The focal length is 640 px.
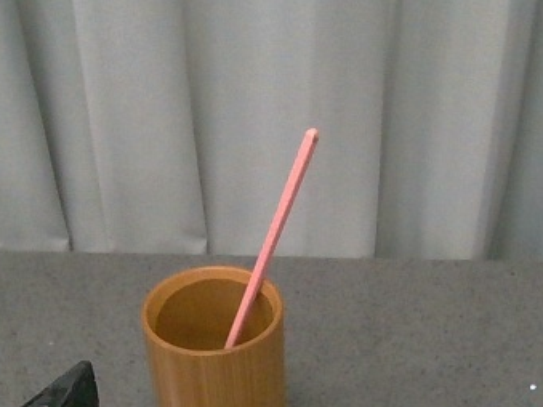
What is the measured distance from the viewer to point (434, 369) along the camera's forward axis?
49.5 centimetres

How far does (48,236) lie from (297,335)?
28.6 centimetres

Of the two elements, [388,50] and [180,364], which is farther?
[388,50]

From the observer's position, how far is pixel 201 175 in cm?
62.8

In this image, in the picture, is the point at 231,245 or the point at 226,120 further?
the point at 231,245

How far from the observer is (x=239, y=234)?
0.656 meters

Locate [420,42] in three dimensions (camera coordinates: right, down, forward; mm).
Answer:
(134, -144, 573)

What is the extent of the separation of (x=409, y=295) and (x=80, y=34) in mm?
363

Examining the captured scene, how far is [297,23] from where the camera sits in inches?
21.11

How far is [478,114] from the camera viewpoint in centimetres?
57.2

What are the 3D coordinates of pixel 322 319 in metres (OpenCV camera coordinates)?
(0.045, 0.102, 0.553)

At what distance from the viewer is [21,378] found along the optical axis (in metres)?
0.496

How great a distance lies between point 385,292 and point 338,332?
0.246 ft

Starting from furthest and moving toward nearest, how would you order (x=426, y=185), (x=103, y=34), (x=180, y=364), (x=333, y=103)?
(x=426, y=185) → (x=333, y=103) → (x=103, y=34) → (x=180, y=364)

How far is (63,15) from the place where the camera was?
0.565m

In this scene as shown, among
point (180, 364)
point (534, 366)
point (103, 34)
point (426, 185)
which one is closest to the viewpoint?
point (180, 364)

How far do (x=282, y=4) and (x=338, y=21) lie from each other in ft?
0.159

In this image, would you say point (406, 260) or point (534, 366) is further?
point (406, 260)

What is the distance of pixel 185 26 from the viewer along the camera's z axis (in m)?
0.563

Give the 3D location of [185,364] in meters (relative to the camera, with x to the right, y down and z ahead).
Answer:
(-0.046, 0.085, 0.335)

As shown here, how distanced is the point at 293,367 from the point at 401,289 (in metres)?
0.145

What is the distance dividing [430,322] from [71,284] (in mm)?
333

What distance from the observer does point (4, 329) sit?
1.801 ft
